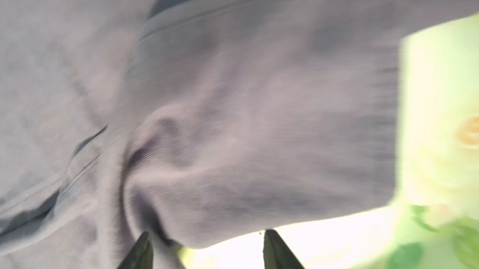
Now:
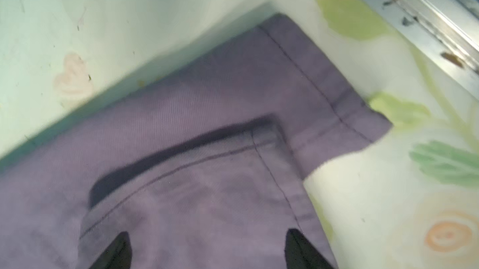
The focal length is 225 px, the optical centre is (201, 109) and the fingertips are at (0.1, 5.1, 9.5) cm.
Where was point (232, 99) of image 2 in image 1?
out of view
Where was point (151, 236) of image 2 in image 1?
[214, 69]
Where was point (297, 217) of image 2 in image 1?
[385, 68]
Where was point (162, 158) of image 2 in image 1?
out of view
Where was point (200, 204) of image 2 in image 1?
[285, 41]
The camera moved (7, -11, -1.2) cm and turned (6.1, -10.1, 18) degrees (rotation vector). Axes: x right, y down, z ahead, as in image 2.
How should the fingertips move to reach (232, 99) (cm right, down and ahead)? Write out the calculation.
In image 1: out of view, so can't triangulate
Estimated depth ≈ 14.6 cm
Right of the camera = (x - centre x) · depth / focal length = (232 - 201) · 14.6 / 225 = 2.0 cm
Down from the camera = (y - centre y) · depth / focal length = (99 - 109) · 14.6 / 225 = -0.6 cm
From the fingertips = (right, down, depth) - fingertips = (2.0, -0.6, 14.6) - (0.1, 5.1, 9.5) = (1.9, -5.7, 5.1) cm
Would closing now pinch that exact spot? no
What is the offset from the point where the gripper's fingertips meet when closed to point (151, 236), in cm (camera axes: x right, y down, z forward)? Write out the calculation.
In image 1: (214, 69)
Lens distortion: small
Corrected for the turn = (214, 69) rotated by (-6.1, 10.1, -18) degrees = (244, 84)
Parallax in y = 84 - 236 = -152 px
Pixels from centre = 84 - 109 = -25 px
Depth = (focal length · move down - pixels from centre · move ahead) / parallax = (225 · (-11) - (-25) · (-1.2)) / (-152) = (-2475 - 30) / (-152) = -2505 / (-152) = 16.5 cm
Right of the camera ≈ -3.6 cm
Down from the camera ≈ 8.7 cm
From the fingertips = (right, down, depth) - fingertips = (-3.6, 8.7, 16.5) - (0.1, 5.1, 9.5) = (-3.7, 3.6, 7.0) cm
Would closing now pinch that exact spot? no
